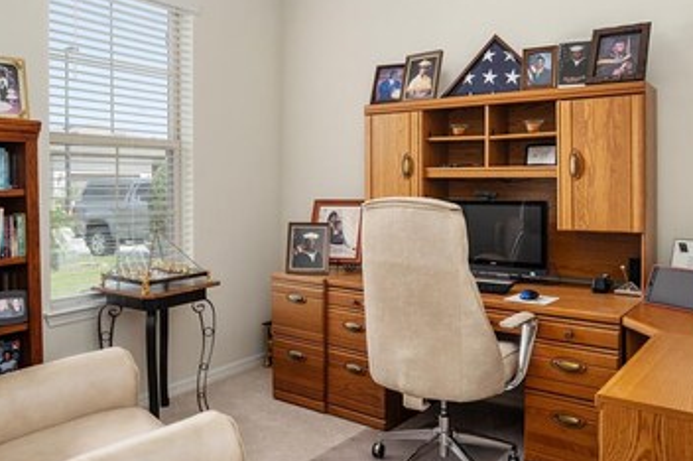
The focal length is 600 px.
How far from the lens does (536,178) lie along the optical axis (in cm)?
320

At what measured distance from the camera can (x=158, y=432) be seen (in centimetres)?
152

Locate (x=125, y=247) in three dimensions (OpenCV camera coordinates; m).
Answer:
(-1.27, 0.09, 3.50)

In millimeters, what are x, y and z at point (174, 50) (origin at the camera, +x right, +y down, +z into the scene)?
(-1064, -1124, 3667)

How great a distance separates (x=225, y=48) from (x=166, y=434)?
2960mm

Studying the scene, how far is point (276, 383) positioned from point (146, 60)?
6.77 feet

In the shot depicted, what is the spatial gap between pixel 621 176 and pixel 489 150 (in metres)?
0.71

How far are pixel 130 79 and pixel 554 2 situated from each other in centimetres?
246

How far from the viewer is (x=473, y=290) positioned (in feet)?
7.51

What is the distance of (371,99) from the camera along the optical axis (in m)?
3.85

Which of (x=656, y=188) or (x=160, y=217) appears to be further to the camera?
(x=160, y=217)

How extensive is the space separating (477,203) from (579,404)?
47.5 inches

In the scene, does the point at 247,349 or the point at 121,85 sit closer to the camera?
the point at 121,85

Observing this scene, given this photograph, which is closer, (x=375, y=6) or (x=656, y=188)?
(x=656, y=188)

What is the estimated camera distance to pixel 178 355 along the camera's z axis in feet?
12.2

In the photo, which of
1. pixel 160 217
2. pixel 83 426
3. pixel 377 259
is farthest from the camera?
pixel 160 217

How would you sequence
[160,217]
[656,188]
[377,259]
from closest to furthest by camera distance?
[377,259], [656,188], [160,217]

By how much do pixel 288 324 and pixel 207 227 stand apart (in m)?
0.86

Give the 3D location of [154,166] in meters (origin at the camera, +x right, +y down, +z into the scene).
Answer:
(-1.16, -0.40, 3.64)

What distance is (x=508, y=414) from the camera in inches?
133

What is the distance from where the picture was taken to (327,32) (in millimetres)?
4100

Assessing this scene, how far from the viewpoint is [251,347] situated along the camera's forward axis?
421cm

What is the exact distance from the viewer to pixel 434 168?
132 inches
